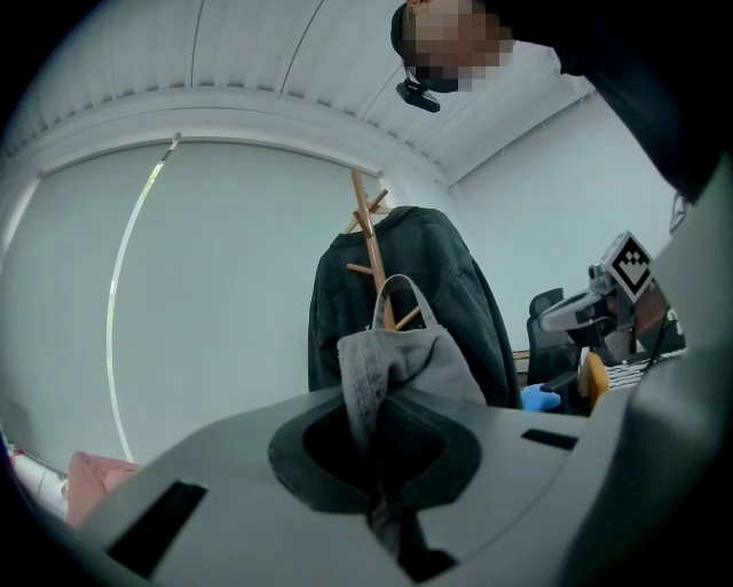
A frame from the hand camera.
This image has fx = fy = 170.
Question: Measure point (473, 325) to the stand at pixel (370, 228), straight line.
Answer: ~38.8 cm

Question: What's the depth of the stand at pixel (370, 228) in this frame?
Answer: ~51.2 cm

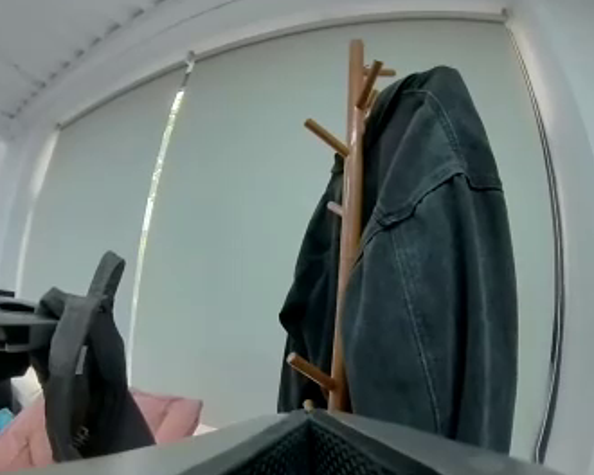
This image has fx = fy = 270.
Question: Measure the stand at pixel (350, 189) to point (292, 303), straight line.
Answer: ~26.9 cm

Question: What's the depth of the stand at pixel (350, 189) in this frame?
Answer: ~45.9 cm

